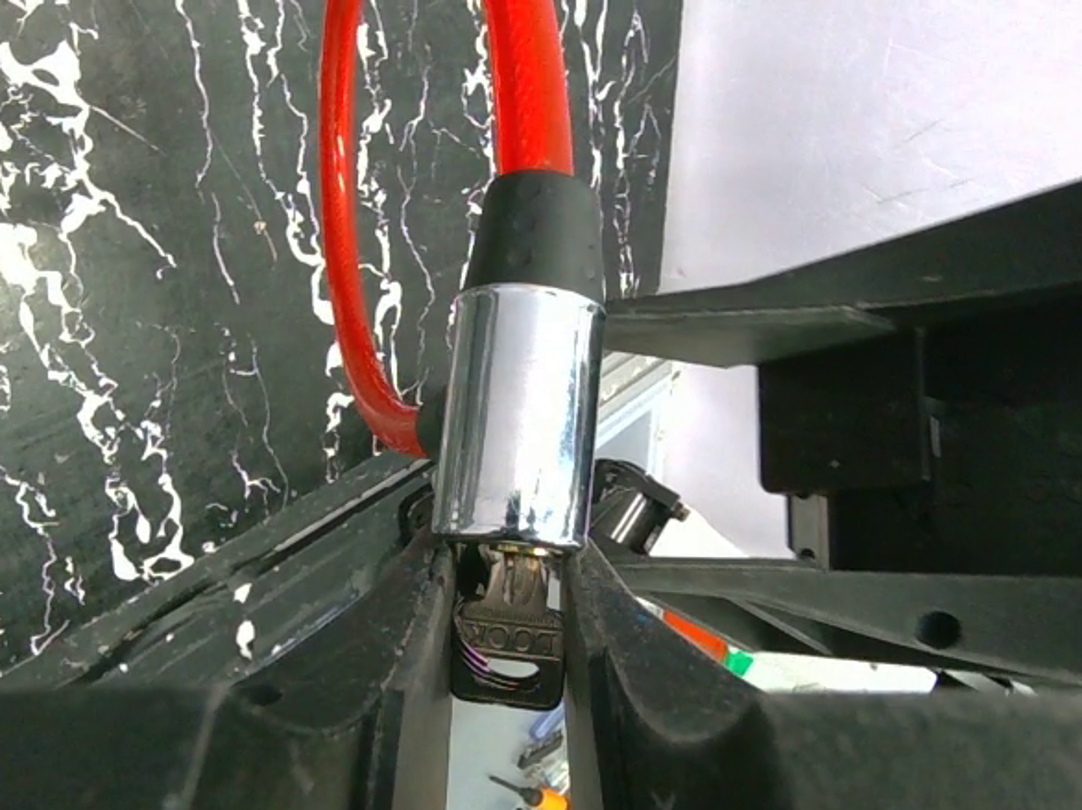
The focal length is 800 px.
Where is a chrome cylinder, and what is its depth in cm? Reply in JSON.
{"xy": [516, 462], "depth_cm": 11.8}
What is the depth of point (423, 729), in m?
0.097
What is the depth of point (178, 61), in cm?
33.2
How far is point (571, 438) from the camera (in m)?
0.122
